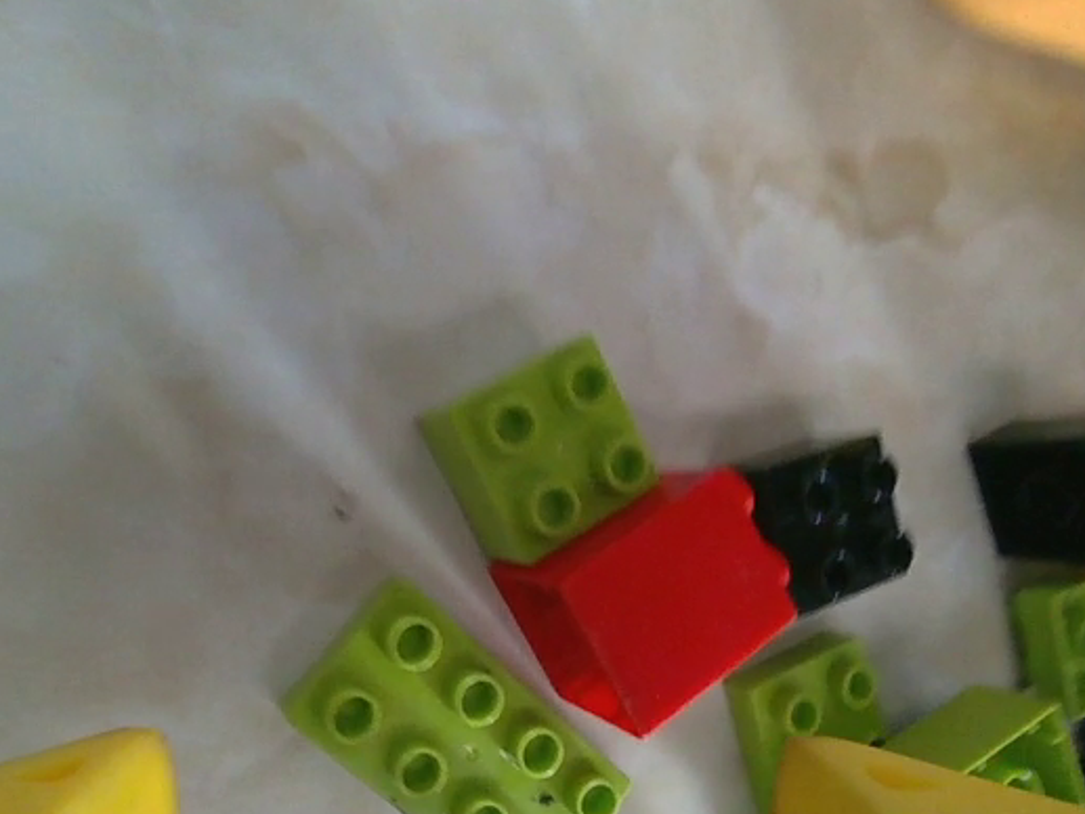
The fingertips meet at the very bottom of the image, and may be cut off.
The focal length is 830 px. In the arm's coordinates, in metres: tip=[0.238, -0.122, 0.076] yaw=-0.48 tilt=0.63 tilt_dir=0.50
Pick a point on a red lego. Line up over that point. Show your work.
Red lego: pixel (666, 594)
Where the gripper would land: (361, 689)
Gap right in the image ≈ 0.048 m
Gap up in the image ≈ 0.017 m
Image right, in the arm's axes = (cos(yaw), sin(yaw)) = (cos(-0.48), sin(-0.48)) = (0.887, -0.462)
Image up, in the arm's axes = (-sin(yaw), cos(yaw)) = (0.462, 0.887)
Move = gap right · image right + gap up · image up = 0.048 · (0.887, -0.462) + 0.017 · (0.462, 0.887) = (0.050, -0.007) m
Goal = tip + move = (0.238, -0.122) + (0.050, -0.007) = (0.288, -0.129) m
Distance to move = √(0.050² + (-0.007)²) = 0.050 m
Already lined up (within 0.02 m)? 0.050 ≥ 0.02, so no
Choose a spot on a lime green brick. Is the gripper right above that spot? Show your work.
Lime green brick: pixel (410, 703)
Where the gripper would land: (361, 689)
Gap right in the image ≈ 0.009 m
Gap up in the image ≈ -0.003 m
Image right, in the arm's axes = (cos(yaw), sin(yaw)) = (cos(-0.48), sin(-0.48)) = (0.887, -0.462)
Image up, in the arm's axes = (-sin(yaw), cos(yaw)) = (0.462, 0.887)
Move = gap right · image right + gap up · image up = 0.009 · (0.887, -0.462) + (-0.003) · (0.462, 0.887) = (0.007, -0.007) m
Goal = tip + move = (0.238, -0.122) + (0.007, -0.007) = (0.245, -0.129) m
Distance to move = √(0.007² + (-0.007)²) = 0.010 m
Lined up (within 0.02 m)? 0.010 < 0.02, so yes
